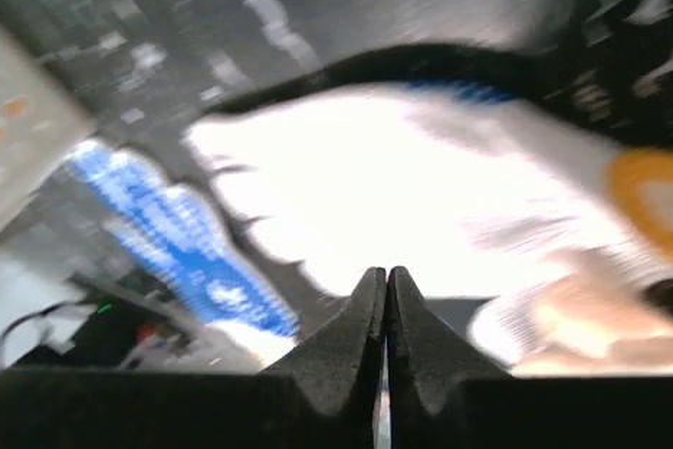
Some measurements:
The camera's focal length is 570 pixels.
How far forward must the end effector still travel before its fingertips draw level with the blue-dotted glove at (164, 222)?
Approx. 0.128 m
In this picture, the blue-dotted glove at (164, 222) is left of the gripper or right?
Left
